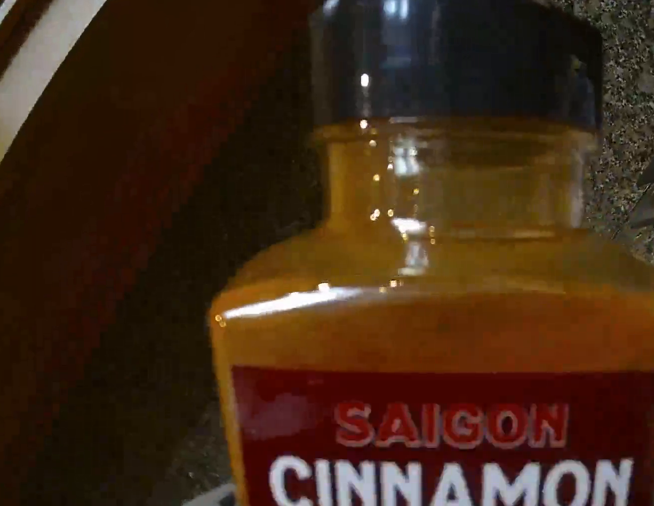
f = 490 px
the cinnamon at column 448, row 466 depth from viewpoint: 65 mm.
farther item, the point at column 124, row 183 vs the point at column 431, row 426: The point at column 124, row 183.
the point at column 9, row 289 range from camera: 450 mm.
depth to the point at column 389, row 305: 65 mm.
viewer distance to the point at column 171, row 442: 623 mm.
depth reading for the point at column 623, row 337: 59 mm.
